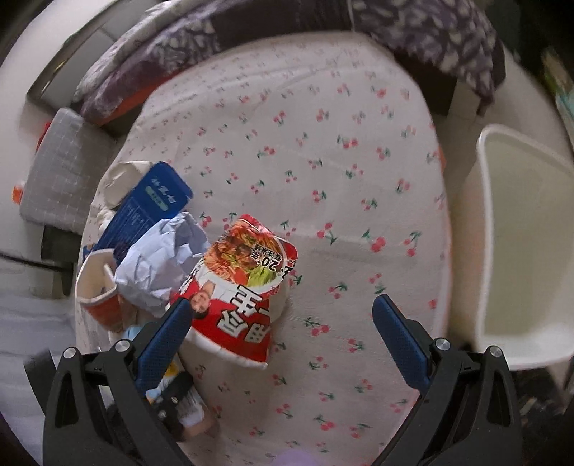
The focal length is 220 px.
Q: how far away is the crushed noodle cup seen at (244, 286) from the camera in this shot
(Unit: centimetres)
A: 12.3cm
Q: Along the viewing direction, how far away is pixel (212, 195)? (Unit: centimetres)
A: 21.9cm
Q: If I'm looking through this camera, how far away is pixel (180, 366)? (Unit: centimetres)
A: 17.8cm
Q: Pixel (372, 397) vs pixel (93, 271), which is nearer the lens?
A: pixel (372, 397)
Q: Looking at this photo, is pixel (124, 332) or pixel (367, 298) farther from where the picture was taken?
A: pixel (124, 332)
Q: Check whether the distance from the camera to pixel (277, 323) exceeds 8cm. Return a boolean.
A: true
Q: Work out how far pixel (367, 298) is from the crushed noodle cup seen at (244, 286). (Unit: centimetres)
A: 8.6cm
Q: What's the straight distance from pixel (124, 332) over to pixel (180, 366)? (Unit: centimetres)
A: 9.1cm
